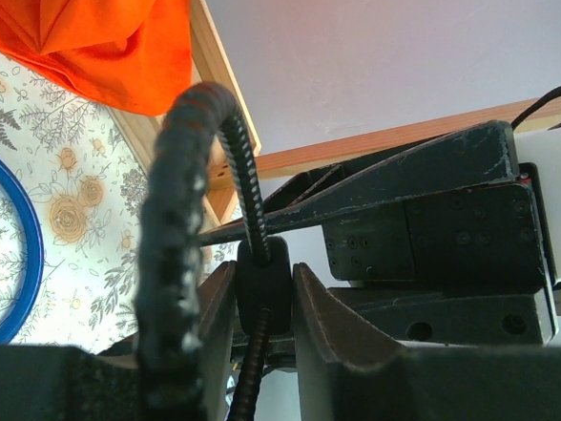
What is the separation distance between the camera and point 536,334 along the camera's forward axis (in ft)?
0.474

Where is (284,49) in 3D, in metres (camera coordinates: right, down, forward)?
(0.007, -0.265, 0.677)

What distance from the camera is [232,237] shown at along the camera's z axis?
0.159 metres

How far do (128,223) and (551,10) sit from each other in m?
0.635

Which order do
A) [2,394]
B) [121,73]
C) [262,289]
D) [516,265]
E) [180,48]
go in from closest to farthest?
[2,394] → [262,289] → [516,265] → [121,73] → [180,48]

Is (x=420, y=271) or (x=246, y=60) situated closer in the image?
(x=420, y=271)

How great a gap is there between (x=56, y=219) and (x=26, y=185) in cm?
3.9

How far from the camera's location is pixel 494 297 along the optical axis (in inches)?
5.89

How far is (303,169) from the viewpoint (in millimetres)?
539

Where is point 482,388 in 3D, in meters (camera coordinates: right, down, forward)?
(0.016, 0.014, 0.032)

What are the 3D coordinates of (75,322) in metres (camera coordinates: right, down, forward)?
(-0.183, 0.100, 0.358)

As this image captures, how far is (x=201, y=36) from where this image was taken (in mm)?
589

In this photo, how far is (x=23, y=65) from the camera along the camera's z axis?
1.125ft

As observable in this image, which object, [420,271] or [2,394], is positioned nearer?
[2,394]

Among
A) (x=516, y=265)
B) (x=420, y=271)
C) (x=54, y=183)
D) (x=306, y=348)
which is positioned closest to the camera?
(x=306, y=348)

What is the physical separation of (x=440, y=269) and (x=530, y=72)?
0.595 meters

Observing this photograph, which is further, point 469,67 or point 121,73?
point 469,67

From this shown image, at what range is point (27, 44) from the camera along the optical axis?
0.324m

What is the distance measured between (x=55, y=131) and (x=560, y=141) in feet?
1.238

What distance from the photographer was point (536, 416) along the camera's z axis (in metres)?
0.031

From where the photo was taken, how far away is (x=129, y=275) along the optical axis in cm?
43.0

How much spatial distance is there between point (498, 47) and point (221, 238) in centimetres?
62.8

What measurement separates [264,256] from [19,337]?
10.96 inches
